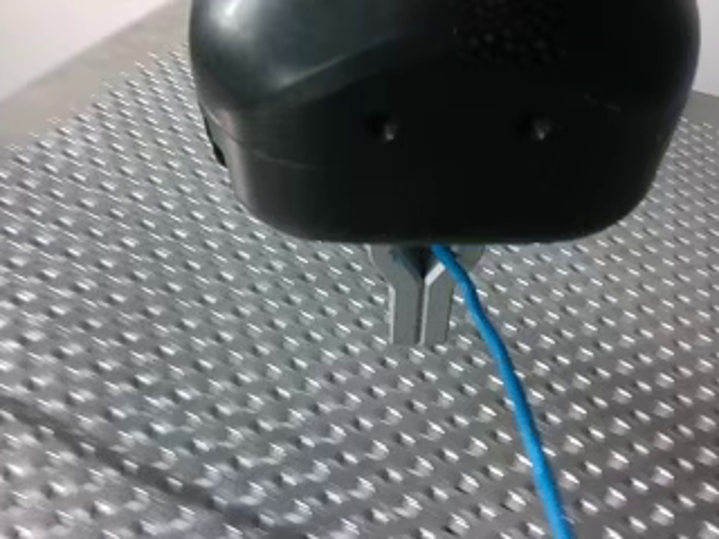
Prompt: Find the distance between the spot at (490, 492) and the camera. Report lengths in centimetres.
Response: The camera is 28.7 cm from the spot at (490, 492).

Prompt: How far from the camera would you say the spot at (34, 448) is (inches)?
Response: The camera is 11.1 in from the spot at (34, 448).

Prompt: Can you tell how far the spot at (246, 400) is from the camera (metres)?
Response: That's 0.313 m.

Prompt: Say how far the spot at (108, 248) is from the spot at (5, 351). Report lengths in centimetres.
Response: I get 8.3 cm.

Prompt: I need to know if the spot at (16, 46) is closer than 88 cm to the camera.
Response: nope

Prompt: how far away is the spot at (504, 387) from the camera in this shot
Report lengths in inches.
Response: About 13.0 in from the camera.

